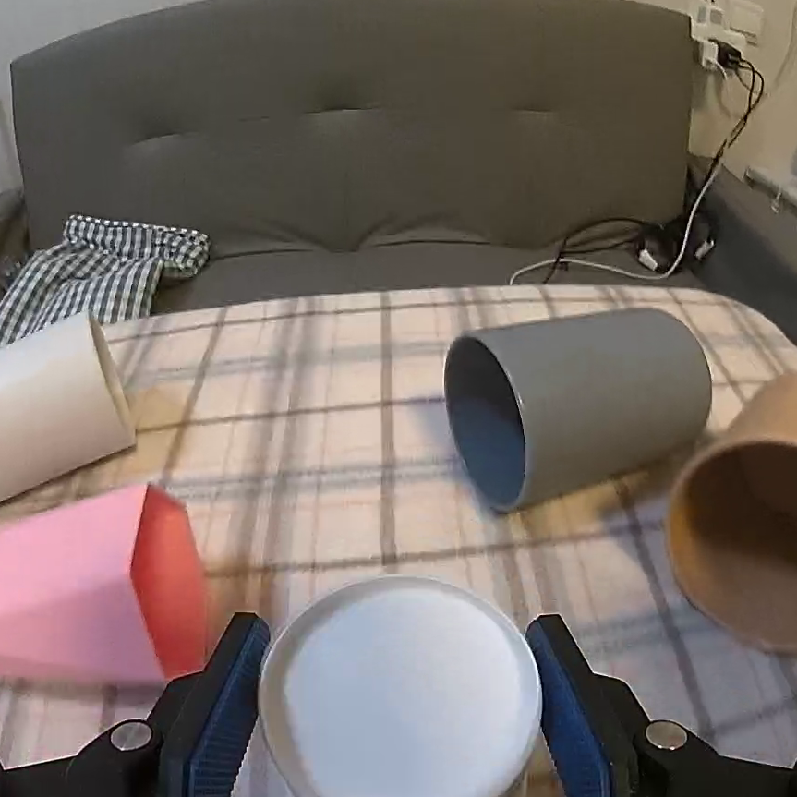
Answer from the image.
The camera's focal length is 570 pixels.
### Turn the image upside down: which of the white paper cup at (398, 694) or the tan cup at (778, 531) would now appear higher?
The white paper cup

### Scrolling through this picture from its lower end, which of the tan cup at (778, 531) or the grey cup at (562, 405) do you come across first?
The tan cup

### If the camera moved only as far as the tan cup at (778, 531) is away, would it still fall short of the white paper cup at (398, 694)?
No

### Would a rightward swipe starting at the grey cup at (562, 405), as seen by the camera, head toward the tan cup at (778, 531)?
Yes

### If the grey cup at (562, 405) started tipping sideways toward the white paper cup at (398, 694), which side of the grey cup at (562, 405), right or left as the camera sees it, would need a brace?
Left

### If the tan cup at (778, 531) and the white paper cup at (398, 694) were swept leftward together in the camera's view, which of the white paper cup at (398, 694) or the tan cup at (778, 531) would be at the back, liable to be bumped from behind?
The tan cup

